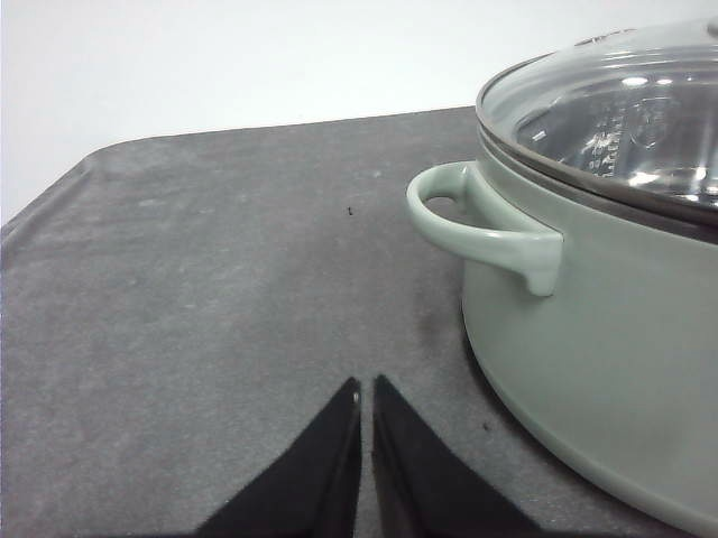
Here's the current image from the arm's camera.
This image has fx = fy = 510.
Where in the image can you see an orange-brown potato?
This image doesn't seem to have an orange-brown potato in it.
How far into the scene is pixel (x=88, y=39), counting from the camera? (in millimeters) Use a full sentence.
In this image, the depth of pixel (x=88, y=39) is roughly 659 millimeters.
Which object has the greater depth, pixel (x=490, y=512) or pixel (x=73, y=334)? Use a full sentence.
As for pixel (x=490, y=512) and pixel (x=73, y=334), the farther away is pixel (x=73, y=334).
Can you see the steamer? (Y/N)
Y.
